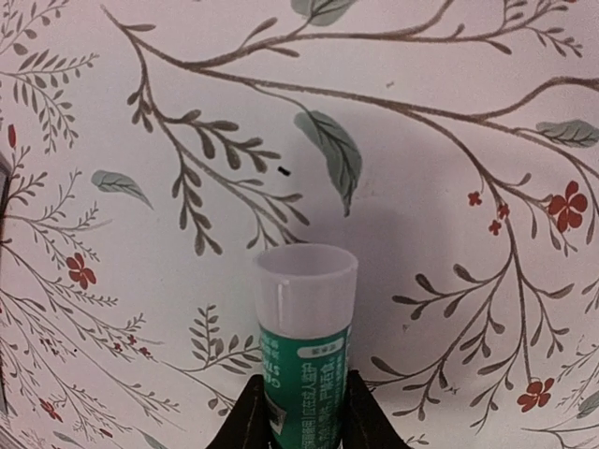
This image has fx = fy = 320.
distance from the tube at (304, 375) to the tablecloth at (449, 140) is roughly 7 centimeters
The point at (495, 42) and the point at (421, 270) sit about 7 centimeters from each other.
From the lens, the tube at (304, 375) is about 7 centimeters away.
